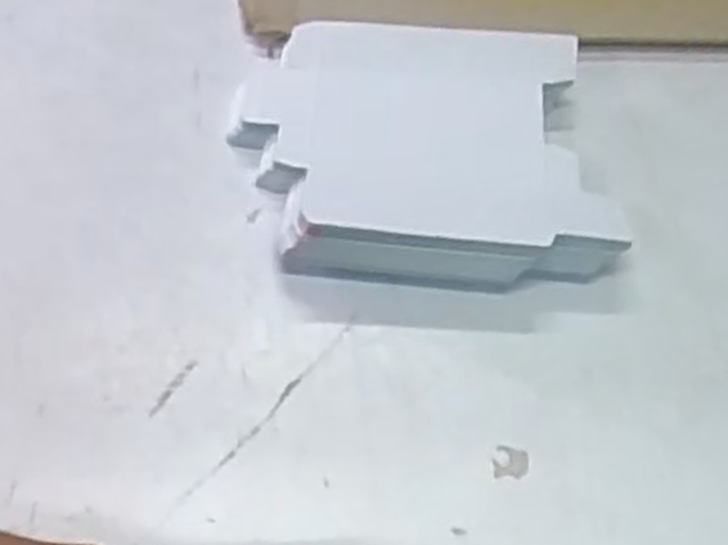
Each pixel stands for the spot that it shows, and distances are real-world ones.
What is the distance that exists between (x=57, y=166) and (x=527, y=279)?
212 millimetres

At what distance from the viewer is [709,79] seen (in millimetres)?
473

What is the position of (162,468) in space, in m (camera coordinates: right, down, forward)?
(-0.073, 0.071, 0.355)

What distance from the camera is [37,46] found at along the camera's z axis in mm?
475

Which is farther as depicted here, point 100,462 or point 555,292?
point 555,292

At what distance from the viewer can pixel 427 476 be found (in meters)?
0.36

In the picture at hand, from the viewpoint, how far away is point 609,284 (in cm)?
40.3

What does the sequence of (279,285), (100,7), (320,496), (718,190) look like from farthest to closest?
(100,7) > (718,190) > (279,285) > (320,496)

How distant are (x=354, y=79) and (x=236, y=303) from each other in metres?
0.12

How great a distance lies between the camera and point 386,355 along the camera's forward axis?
0.38 metres

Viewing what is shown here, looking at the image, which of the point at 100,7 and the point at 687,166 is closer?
the point at 687,166

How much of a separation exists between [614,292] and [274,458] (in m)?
0.15

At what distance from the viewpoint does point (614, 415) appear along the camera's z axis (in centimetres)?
37.2

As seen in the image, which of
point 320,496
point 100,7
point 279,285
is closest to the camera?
point 320,496

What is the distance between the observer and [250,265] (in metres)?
0.40

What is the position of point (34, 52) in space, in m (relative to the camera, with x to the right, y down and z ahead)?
(-0.160, -0.107, 0.472)

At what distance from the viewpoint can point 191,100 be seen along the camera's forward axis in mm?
453

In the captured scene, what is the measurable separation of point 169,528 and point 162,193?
0.494 feet

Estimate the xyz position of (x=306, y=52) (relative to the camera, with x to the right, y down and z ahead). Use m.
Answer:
(-0.026, -0.101, 0.446)

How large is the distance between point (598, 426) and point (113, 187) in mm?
227

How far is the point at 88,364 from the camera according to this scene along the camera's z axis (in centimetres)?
37.7

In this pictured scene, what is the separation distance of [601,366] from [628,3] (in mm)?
202

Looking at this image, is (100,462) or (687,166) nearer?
(100,462)
